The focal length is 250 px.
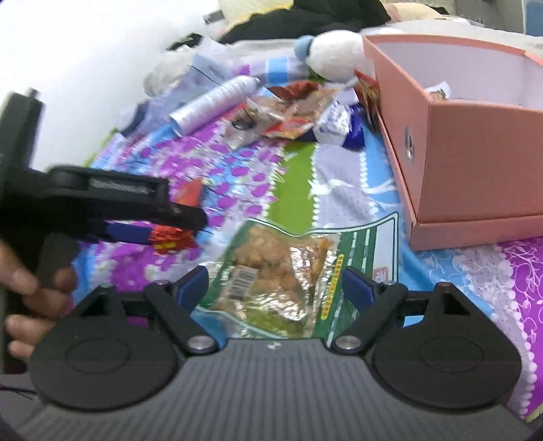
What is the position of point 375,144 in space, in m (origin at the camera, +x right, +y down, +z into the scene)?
(0.124, -0.082, 0.289)

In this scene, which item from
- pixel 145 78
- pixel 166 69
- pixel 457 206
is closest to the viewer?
pixel 457 206

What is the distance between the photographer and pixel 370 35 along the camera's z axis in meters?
0.301

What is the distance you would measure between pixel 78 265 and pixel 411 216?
36.5cm

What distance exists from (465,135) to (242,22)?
0.924 m

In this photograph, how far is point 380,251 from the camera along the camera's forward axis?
185 mm

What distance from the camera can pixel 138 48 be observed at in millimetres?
1290

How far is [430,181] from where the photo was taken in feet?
0.439

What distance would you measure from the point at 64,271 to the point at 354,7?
41.37 inches

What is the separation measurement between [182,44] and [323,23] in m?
1.446

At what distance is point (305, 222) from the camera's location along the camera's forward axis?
22.9 centimetres

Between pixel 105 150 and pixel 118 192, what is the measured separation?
0.622 m

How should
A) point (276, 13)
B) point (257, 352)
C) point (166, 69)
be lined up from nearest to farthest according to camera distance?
1. point (257, 352)
2. point (276, 13)
3. point (166, 69)

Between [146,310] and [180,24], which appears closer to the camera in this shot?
[146,310]

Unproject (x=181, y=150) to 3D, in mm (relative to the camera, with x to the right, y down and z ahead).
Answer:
(-159, -100, 395)

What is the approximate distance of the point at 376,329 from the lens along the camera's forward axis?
62mm

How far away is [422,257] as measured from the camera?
0.168m

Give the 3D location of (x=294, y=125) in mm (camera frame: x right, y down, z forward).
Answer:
(27, -122, 346)

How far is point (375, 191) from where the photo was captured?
24.2 cm

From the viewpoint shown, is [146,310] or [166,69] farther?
[166,69]

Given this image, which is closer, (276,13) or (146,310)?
(146,310)

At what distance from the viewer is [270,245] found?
211mm

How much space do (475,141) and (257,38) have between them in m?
0.788
